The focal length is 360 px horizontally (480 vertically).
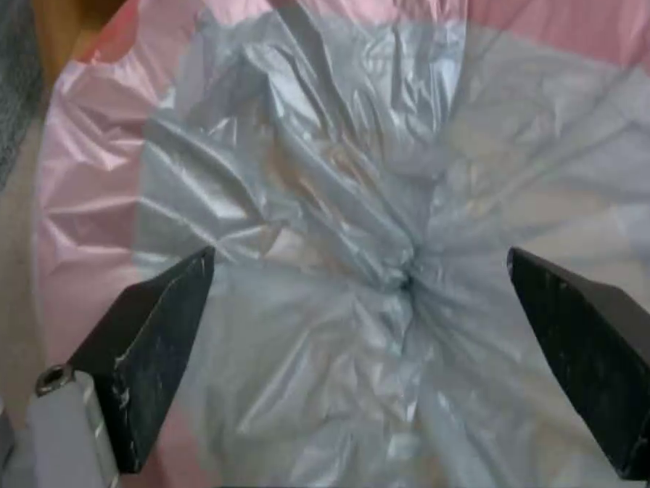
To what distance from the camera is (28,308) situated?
34.6 centimetres

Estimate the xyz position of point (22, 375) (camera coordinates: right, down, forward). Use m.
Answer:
(-0.277, 0.090, 0.323)

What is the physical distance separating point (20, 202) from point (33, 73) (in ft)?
0.490

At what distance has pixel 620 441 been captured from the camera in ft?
0.241

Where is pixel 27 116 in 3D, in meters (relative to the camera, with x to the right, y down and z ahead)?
(-0.354, -0.114, 0.423)

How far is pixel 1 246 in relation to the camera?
1.172 feet

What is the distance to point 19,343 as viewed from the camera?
33.2cm

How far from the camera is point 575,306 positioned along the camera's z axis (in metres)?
0.086

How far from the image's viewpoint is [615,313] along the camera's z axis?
79 mm

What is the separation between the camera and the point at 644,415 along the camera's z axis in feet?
0.222

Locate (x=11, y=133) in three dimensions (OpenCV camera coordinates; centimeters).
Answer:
(-35.8, -9.5, 40.7)

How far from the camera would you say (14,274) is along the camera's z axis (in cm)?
35.2

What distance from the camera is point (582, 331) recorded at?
83mm
